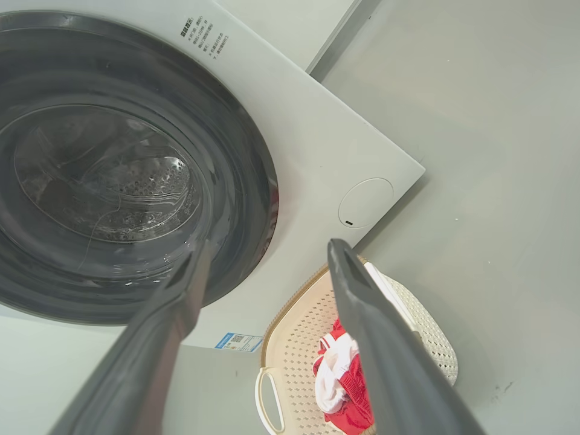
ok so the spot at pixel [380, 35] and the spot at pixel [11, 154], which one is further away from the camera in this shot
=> The spot at pixel [380, 35]
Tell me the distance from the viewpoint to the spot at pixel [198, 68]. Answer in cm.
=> 35.6 centimeters
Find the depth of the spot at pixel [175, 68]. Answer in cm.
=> 34.6 centimeters
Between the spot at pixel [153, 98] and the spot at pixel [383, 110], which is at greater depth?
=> The spot at pixel [383, 110]
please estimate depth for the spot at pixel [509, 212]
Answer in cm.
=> 42.9 centimeters
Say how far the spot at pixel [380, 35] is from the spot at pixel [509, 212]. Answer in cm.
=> 69.3 centimeters
